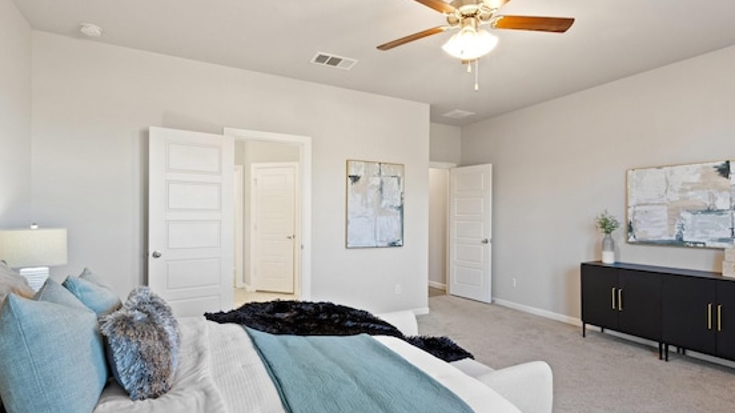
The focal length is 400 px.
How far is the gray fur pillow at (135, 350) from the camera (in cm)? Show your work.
Opposite edges: (139, 286), (139, 400)
True size ≈ 38.8 cm
Apparent size = 400 - 286 = 114 px
Distance = focal length · true size / apparent size = 400 · 38.8 / 114 = 136.1 cm
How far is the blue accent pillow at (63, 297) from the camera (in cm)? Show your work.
Opposite edges: (34, 298), (90, 310)
True size ≈ 20.5 cm
Apparent size = √((90 - 34)² + (310 - 298)²) = 57 px
Distance = focal length · true size / apparent size = 400 · 20.5 / 57 = 143.9 cm
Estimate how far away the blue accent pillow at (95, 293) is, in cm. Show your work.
Opposite edges: (70, 275), (111, 312)
True size ≈ 23.0 cm
Apparent size = √((111 - 70)² + (312 - 275)²) = 55 px
Distance = focal length · true size / apparent size = 400 · 23.0 / 55 = 167.3 cm
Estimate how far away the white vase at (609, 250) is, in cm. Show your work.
Opposite edges: (608, 233), (608, 263)
True size ≈ 32.3 cm
Apparent size = 263 - 233 = 30 px
Distance = focal length · true size / apparent size = 400 · 32.3 / 30 = 430.7 cm
